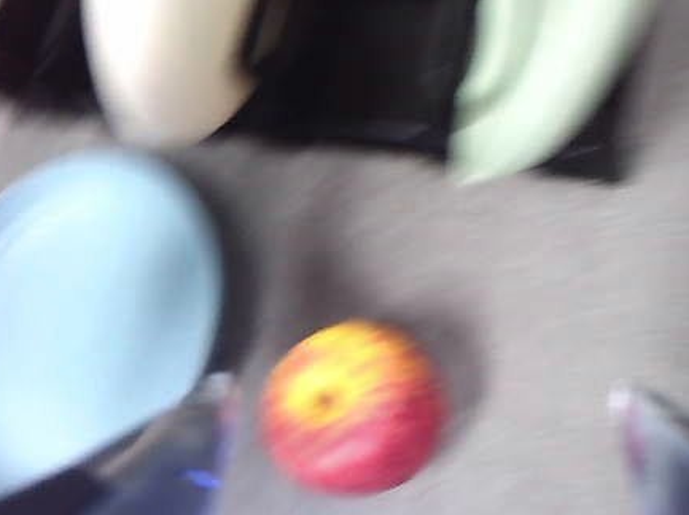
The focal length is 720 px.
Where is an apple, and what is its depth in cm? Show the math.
Position in the image: (354, 409)
Opposite edges: (270, 452), (433, 370)
Apparent size = √((433 - 270)² + (452 - 370)²) = 182 px
Real size ≈ 7.4 cm
Depth = focal length × real size / apparent size = 720 × 7.4 / 182 = 29.3 cm
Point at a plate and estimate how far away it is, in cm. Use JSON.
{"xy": [67, 313], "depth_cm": 41.3}
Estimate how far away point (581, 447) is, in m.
0.307
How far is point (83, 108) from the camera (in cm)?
44.2
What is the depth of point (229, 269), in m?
0.392
